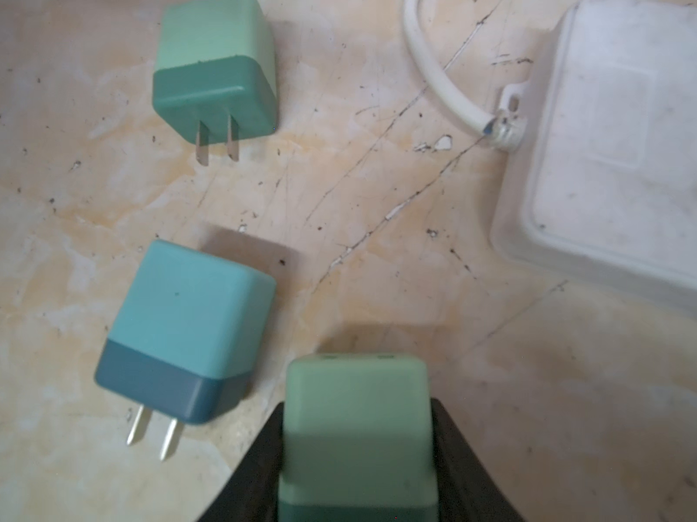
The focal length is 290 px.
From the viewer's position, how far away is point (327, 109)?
0.416ft

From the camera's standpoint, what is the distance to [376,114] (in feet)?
0.404

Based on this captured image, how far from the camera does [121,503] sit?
4.30 inches

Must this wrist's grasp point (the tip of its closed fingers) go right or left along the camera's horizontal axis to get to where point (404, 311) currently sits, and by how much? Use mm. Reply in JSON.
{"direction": "right", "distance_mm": 20}

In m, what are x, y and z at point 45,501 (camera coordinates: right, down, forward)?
(-0.113, 0.084, 0.113)

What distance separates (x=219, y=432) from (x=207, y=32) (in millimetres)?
140

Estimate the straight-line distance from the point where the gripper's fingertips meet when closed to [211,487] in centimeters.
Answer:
5.7

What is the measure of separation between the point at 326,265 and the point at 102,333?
0.097m

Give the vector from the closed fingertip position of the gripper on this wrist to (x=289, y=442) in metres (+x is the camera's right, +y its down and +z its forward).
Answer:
(-0.016, -0.005, -0.020)

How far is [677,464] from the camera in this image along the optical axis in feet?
0.291

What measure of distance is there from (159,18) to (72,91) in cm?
5.6

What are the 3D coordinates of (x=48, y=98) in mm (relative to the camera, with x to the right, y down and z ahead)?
(-152, -77, 149)

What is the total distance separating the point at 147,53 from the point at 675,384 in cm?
25.1

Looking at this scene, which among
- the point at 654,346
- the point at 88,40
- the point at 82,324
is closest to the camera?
the point at 654,346

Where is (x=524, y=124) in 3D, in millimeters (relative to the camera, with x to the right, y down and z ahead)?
(58, -42, 94)

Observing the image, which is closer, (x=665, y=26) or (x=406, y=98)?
(x=665, y=26)

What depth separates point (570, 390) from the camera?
3.78 inches

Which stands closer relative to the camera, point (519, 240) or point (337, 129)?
point (519, 240)

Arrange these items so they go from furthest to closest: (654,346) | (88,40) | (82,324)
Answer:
(88,40)
(82,324)
(654,346)

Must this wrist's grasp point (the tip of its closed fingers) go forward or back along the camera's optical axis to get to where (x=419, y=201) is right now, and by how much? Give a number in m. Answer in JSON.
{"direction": "forward", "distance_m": 0.019}

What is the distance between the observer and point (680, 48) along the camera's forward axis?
8.0 cm

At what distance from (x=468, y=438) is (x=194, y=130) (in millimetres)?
149

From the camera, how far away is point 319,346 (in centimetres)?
11.0

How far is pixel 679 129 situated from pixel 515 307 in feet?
0.208

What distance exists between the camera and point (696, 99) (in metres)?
0.078

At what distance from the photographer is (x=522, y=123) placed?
3.70 inches

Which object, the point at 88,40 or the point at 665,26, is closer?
the point at 665,26
